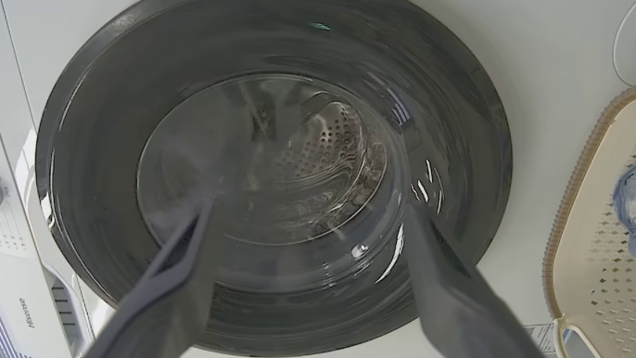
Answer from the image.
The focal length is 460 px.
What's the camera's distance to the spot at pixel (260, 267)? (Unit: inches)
approximately 22.3 in
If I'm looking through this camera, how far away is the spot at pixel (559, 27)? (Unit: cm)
approximately 41.7 cm
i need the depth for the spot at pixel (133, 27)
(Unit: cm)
approximately 33.0 cm
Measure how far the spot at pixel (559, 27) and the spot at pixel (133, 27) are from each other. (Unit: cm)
approximately 37.3 cm
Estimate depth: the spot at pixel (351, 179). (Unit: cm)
approximately 53.0 cm
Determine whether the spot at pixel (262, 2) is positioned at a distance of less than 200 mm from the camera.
nope
